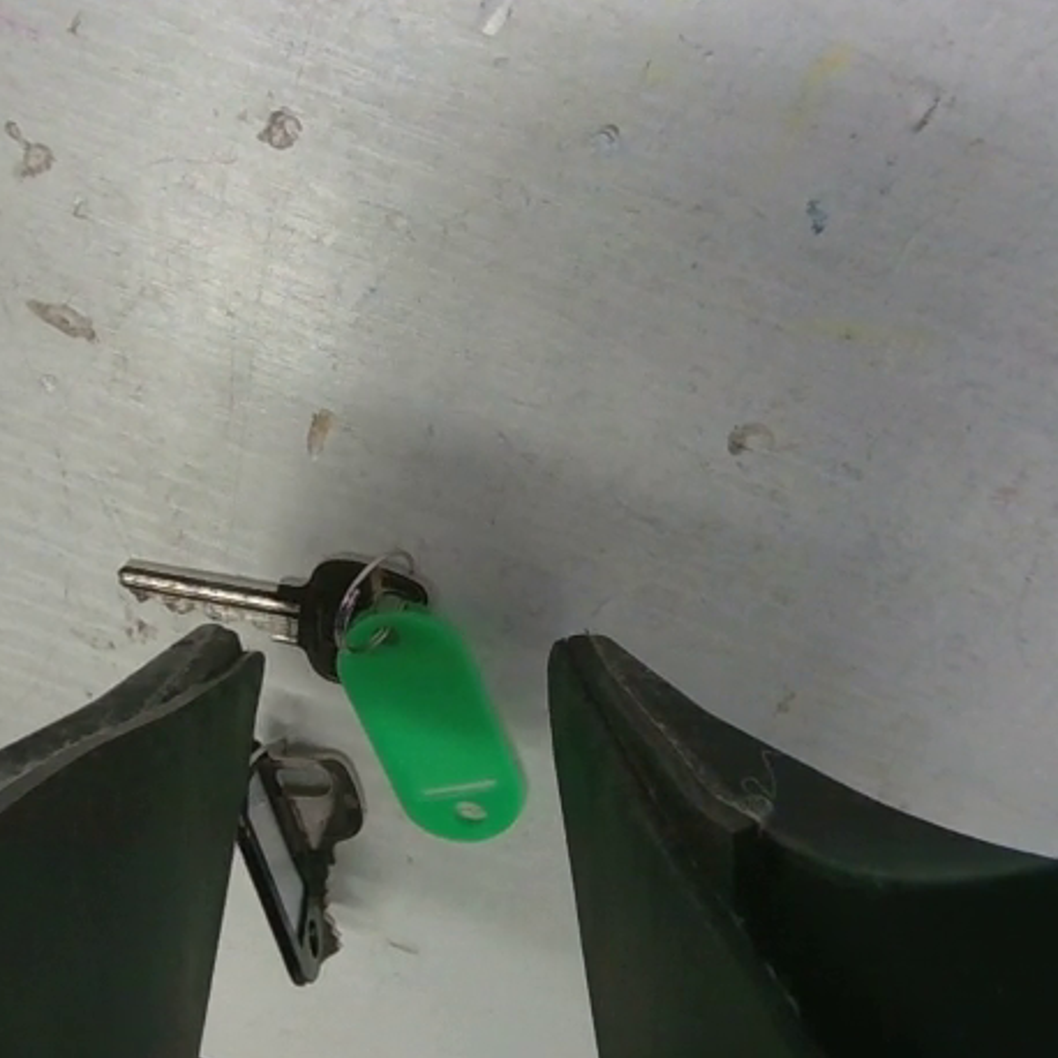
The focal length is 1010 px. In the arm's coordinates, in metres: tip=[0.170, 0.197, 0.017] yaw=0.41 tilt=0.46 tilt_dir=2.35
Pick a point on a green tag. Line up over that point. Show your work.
Green tag: at (407, 668)
Where the gripper would land: (410, 607)
Offset right in the picture: about 0.000 m
Offset up in the picture: about -0.011 m
Picture right, in the arm's axes = (cos(yaw), sin(yaw)) = (cos(0.41), sin(0.41)) = (0.917, 0.399)
Picture up, in the arm's axes = (-sin(yaw), cos(yaw)) = (-0.399, 0.917)
Move = offset right * picture right + offset up * picture up = 0.000 * (0.917, 0.399) + (-0.011) * (-0.399, 0.917) = (0.004, -0.010) m
New position = tip + move = (0.170, 0.197) + (0.004, -0.010) = (0.174, 0.187) m
Distance to move = sqrt(0.004^2 + (-0.010)^2) = 0.011 m
Lined up to begin with (within 0.02 m)? 0.011 < 0.02, so yes
